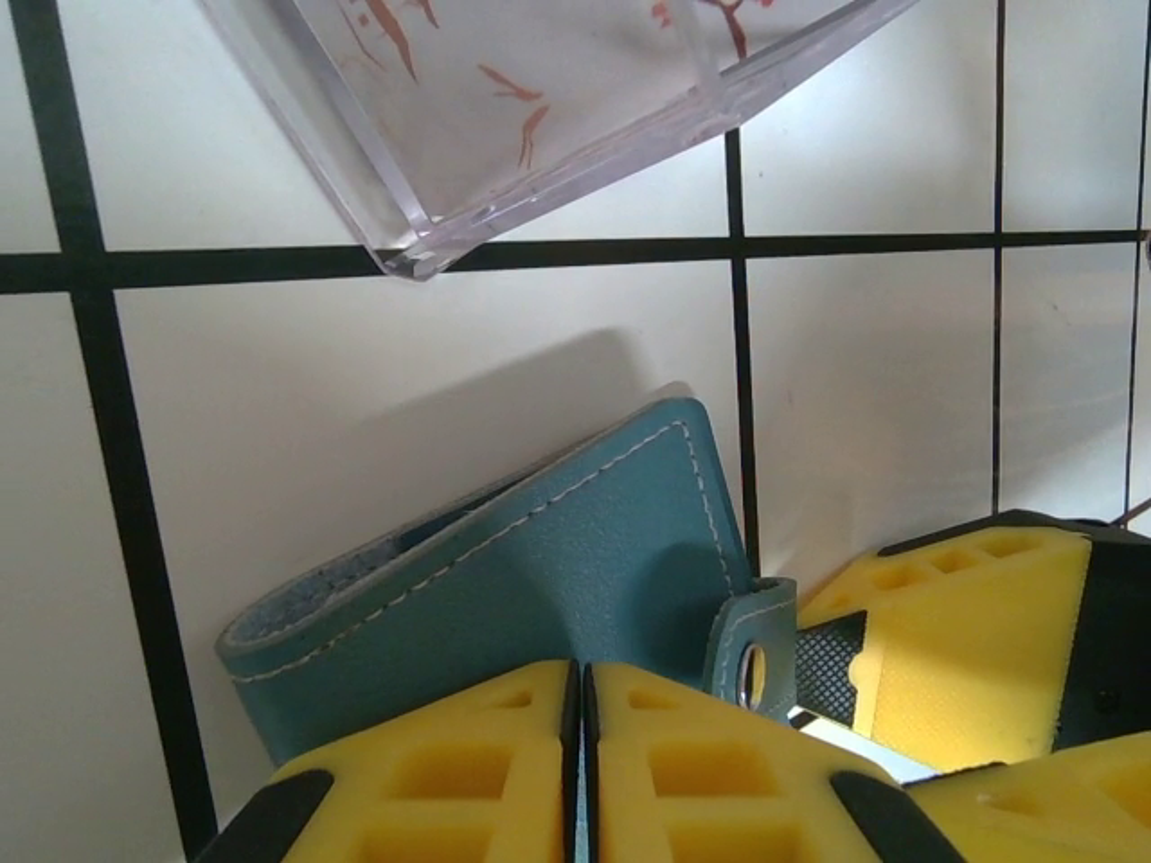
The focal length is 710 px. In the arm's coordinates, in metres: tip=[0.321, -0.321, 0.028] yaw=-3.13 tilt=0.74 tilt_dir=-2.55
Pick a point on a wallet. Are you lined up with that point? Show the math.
Wallet: at (601, 556)
Going straight down, the gripper lands at: (506, 650)
Offset right in the image ~ 0.005 m
Offset up in the image ~ 0.017 m
Image right, in the arm's axes = (cos(yaw), sin(yaw)) = (cos(-3.13), sin(-3.13)) = (-1.000, -0.012)
Image up, in the arm's axes = (-sin(yaw), cos(yaw)) = (0.012, -1.000)
Move = offset right * image right + offset up * image up = 0.005 * (-1.000, -0.012) + 0.017 * (0.012, -1.000) = (-0.005, -0.017) m
Target = tip + move = (0.321, -0.321) + (-0.005, -0.017) = (0.316, -0.338) m
Distance to move = sqrt((-0.005)**2 + (-0.017)**2) = 0.018 m
Lined up (within 0.02 m)? 0.018 < 0.02, so yes
